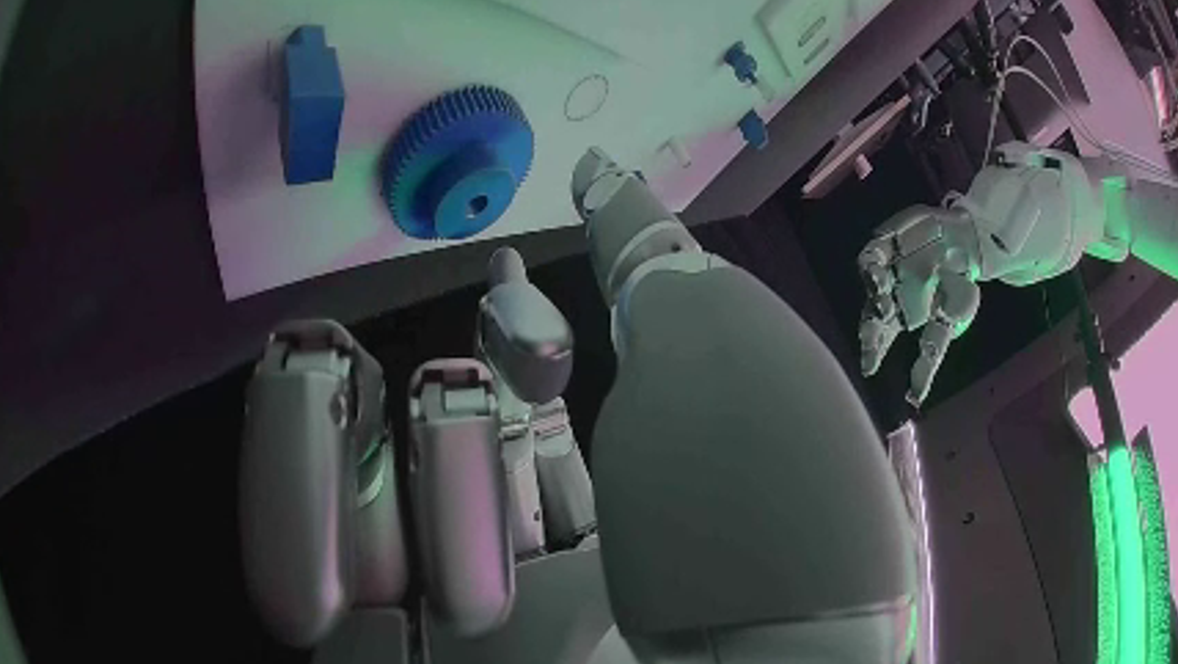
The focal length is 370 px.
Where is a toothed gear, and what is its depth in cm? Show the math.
Pixel: (455, 163)
Edges: (456, 92), (456, 238)
Apparent span = 238 - 92 = 146 px
Physical span ~ 4.6 cm
Distance from the camera = focal length * physical span / apparent span = 370 * 4.6 / 146 = 11.7 cm
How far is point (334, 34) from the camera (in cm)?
6.7
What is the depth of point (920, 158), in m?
1.794
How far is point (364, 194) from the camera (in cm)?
11.8
